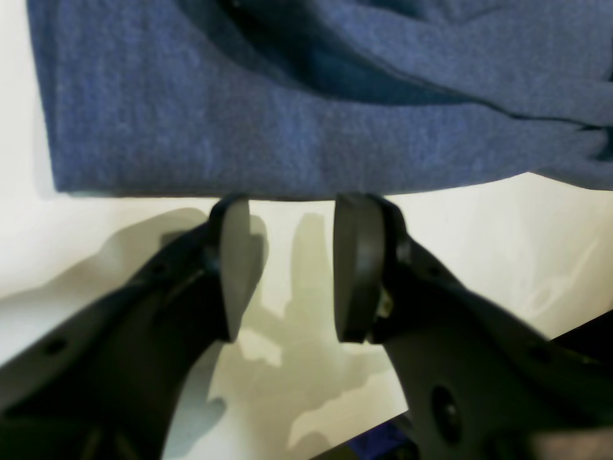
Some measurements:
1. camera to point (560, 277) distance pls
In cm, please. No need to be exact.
Around 30 cm
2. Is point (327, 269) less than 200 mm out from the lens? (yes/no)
Yes
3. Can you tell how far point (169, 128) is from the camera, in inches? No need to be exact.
Around 4 in
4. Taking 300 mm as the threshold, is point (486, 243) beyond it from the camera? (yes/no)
No
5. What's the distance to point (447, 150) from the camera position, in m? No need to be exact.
Around 0.18 m
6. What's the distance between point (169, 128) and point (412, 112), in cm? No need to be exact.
Around 11 cm
